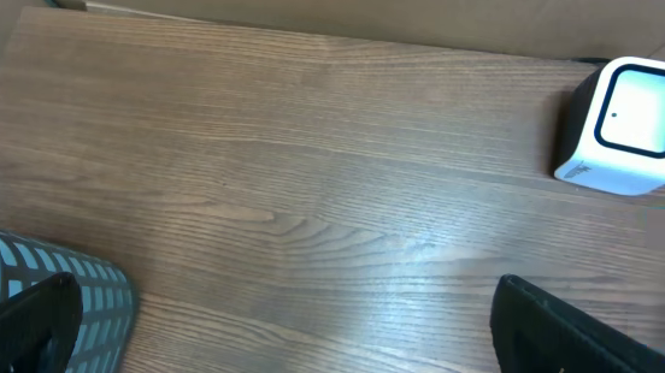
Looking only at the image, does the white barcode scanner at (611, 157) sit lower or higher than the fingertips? In the image, the white barcode scanner at (611, 157) appears higher than the fingertips.
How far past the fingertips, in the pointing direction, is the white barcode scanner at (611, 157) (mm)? 279 mm from the fingertips.
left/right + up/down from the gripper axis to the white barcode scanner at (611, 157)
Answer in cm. Go 33.0 cm right and 9.7 cm down.
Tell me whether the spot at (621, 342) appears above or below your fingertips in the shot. The spot at (621, 342) appears below the fingertips in the shot.
